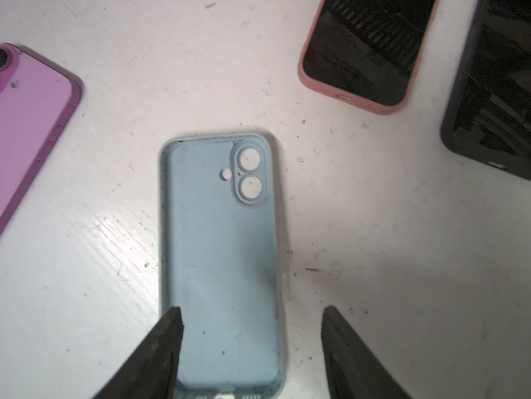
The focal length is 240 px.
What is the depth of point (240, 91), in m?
0.17
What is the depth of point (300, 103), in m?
0.17
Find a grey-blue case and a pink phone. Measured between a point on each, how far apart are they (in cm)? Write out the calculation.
Grey-blue case: at (219, 249), depth ≈ 15.6 cm
Pink phone: at (359, 61), depth ≈ 15.7 cm
Gap across the image ≈ 14.7 cm
Depth gap = 15.7 − 15.6 = 0.1 cm
Distance = √(gap across the image² + depth gap²) = √(14.7² + 0.1²) = 14.7 cm
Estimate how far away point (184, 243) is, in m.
0.16
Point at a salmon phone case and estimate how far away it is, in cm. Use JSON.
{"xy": [385, 35], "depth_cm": 15.8}
